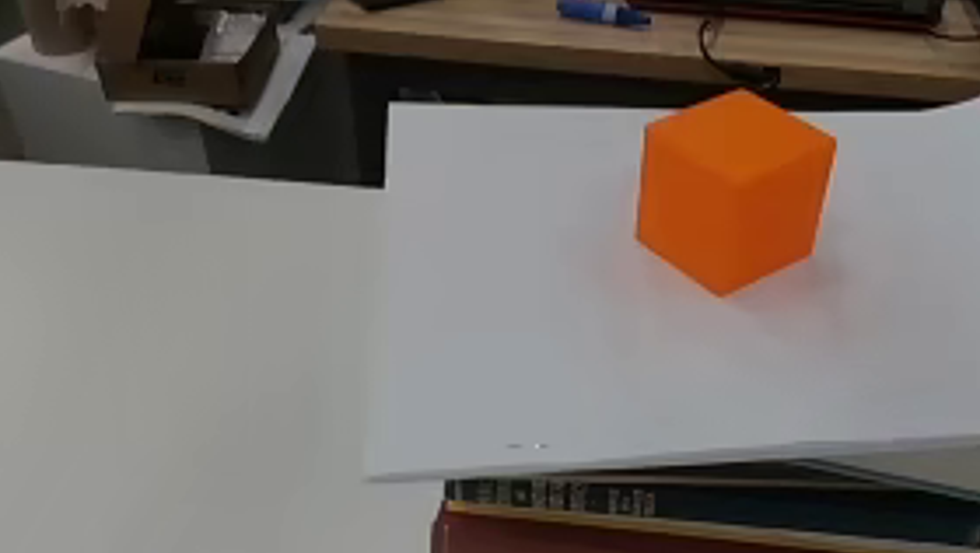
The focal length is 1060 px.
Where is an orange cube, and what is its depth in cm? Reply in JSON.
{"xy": [733, 190], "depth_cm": 36.8}
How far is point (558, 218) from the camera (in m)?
0.43
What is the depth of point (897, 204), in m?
0.44
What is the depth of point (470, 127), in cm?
47.4
